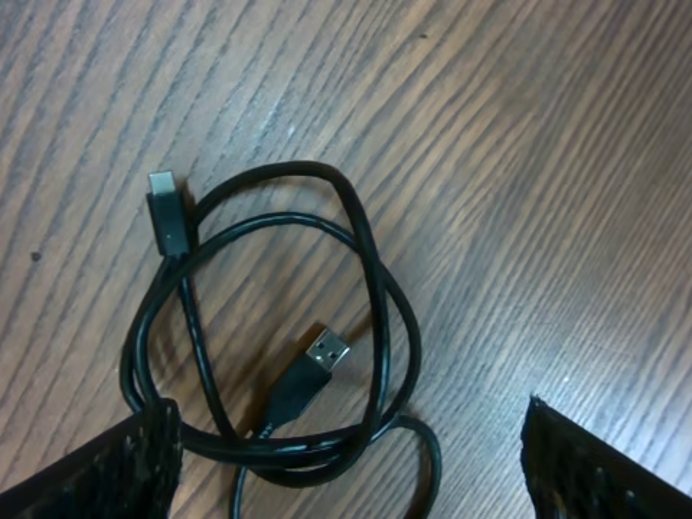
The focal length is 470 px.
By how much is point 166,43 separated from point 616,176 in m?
0.181

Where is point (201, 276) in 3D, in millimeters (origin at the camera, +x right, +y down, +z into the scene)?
(-55, 6, 179)

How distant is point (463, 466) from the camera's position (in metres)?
0.194

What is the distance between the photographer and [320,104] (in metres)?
0.176

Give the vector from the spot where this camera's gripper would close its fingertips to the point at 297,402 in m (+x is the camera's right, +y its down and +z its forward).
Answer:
(-0.020, 0.021, 0.084)

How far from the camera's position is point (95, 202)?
174 millimetres

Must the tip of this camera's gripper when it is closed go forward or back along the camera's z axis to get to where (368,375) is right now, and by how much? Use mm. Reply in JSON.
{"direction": "forward", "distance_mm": 92}

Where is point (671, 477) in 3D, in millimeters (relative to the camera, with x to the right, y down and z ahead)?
(144, 97, 202)

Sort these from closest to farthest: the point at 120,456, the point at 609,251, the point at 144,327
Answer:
the point at 120,456 → the point at 144,327 → the point at 609,251

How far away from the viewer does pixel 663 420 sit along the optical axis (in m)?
0.199

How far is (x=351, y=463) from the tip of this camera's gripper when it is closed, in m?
0.062

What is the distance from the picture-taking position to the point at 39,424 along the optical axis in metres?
0.180

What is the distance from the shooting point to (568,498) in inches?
3.01

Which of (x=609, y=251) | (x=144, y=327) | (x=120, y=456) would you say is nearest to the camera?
(x=120, y=456)

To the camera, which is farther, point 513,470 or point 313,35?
point 513,470

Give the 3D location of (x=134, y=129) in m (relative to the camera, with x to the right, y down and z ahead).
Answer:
(-0.077, -0.048, 0.172)

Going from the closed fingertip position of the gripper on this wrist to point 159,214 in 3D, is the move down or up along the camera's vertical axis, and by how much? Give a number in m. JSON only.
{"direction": "up", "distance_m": 0.049}

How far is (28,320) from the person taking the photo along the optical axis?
6.94 inches

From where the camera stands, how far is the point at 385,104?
0.177m

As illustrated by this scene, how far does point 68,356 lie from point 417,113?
161mm

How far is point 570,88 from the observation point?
0.596ft

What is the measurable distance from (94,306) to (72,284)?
0.011 m

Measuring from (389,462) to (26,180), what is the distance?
175mm

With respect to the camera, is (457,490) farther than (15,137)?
Yes

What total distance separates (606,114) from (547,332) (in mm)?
91

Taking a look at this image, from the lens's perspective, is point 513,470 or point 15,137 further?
point 513,470

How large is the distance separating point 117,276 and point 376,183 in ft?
0.340
